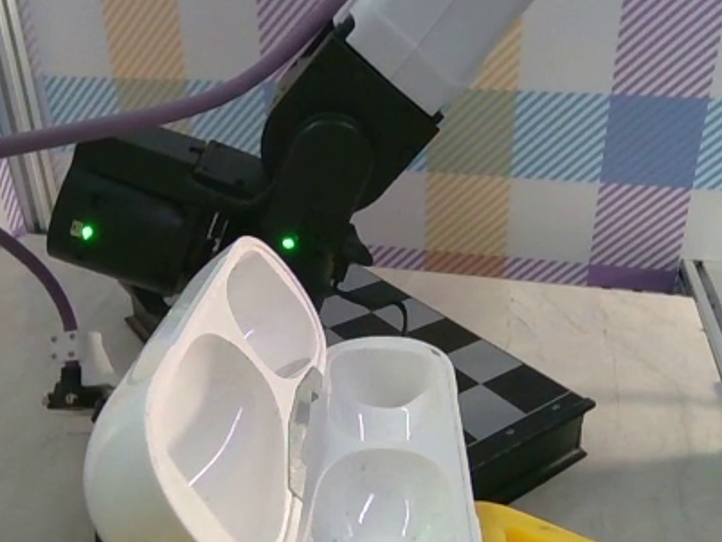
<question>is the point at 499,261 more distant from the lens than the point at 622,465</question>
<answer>Yep.</answer>
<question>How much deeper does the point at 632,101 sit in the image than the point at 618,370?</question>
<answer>Roughly 130 mm.</answer>
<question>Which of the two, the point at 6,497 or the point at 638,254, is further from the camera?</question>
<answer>The point at 638,254.</answer>
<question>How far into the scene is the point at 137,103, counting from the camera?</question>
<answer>Roughly 793 mm.</answer>
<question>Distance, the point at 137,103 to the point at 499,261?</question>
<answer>Roughly 437 mm.</answer>
